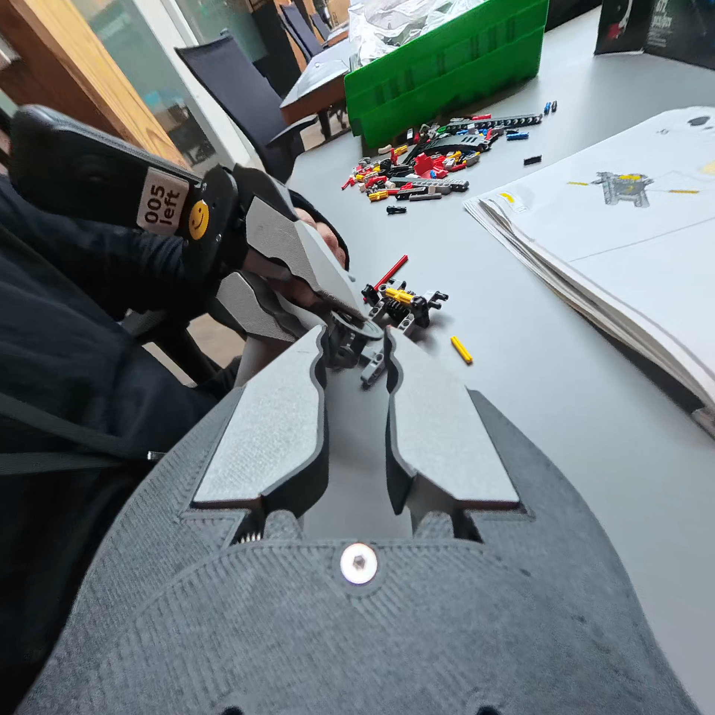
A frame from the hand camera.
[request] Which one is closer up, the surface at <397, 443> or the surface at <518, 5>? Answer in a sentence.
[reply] Weighing the surface at <397, 443> against the surface at <518, 5> for camera distance, the nearer is the surface at <397, 443>.
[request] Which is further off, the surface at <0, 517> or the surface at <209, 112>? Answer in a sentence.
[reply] Seen from the camera, of the surface at <0, 517> and the surface at <209, 112> the further one is the surface at <209, 112>.
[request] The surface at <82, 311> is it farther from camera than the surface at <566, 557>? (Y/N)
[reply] Y
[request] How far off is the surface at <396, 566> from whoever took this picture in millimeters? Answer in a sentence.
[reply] The range from the camera to the surface at <396, 566> is 49 millimeters.
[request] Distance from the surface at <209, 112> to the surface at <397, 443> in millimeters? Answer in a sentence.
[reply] Between the surface at <397, 443> and the surface at <209, 112>, the distance is 5214 millimeters.
